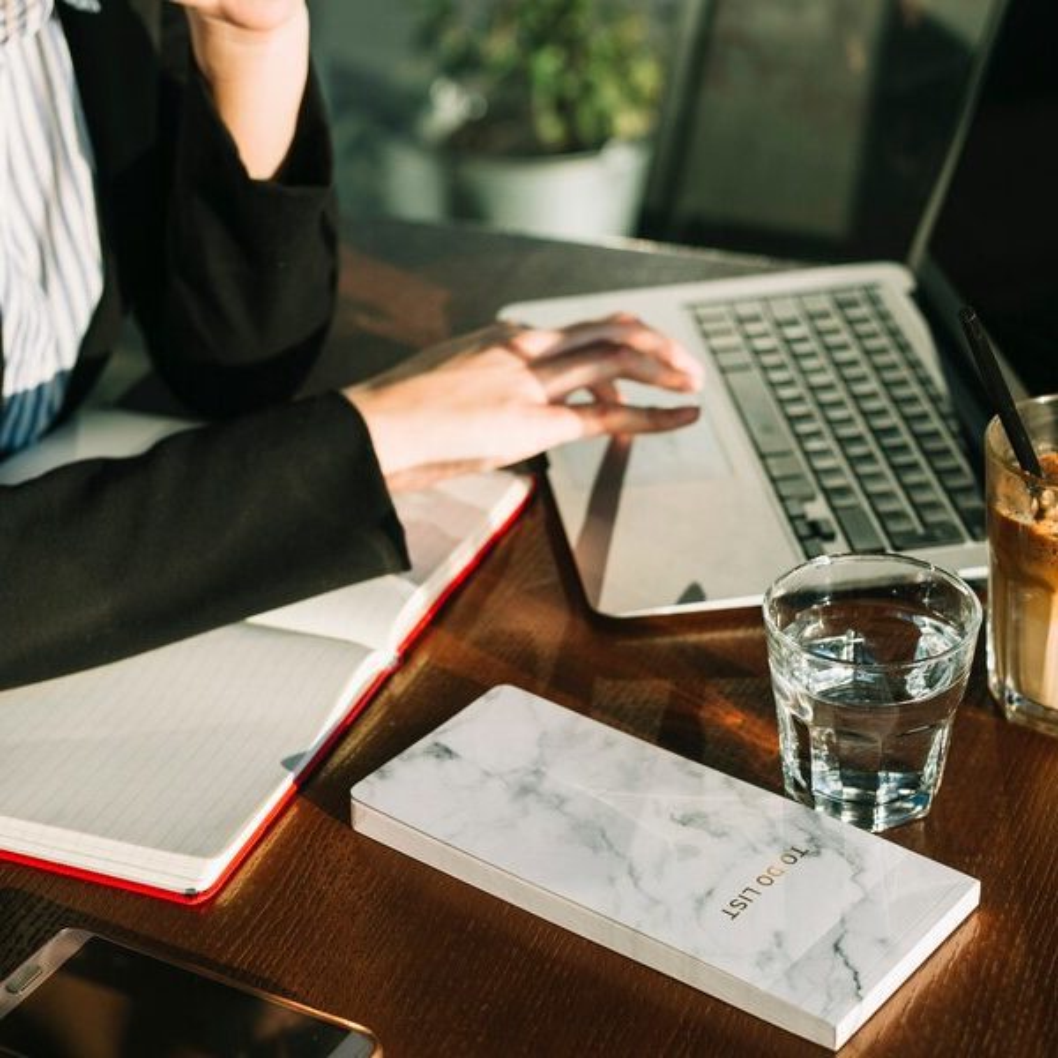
<question>Report the depth value at the white plant pot.
Options: 55cm | 110cm | 219cm</question>
<answer>219cm</answer>
<question>How much distance separates the camera from the glass of water at (870,681)?
Options: 57cm | 84cm</question>
<answer>84cm</answer>
<question>Depth comparison between the marble patterned notepad at (665,861) and the laptop keyboard: which is farther?
Options: the marble patterned notepad | the laptop keyboard</question>
<answer>the laptop keyboard</answer>
<question>Which has the larger depth value, pixel (337,357) or pixel (141,804)?
Options: pixel (141,804) | pixel (337,357)</question>
<answer>pixel (337,357)</answer>
<question>How far back from the lens is pixel (274,22)?
Options: 71cm | 104cm</question>
<answer>104cm</answer>
<question>depth of pixel (388,570)
Options: 93cm | 45cm</question>
<answer>93cm</answer>
<question>The marble patterned notepad at (665,861) is how far from the glass of water at (870,681)?
Options: 16cm | 6cm | 10cm | 4cm</question>
<answer>10cm</answer>
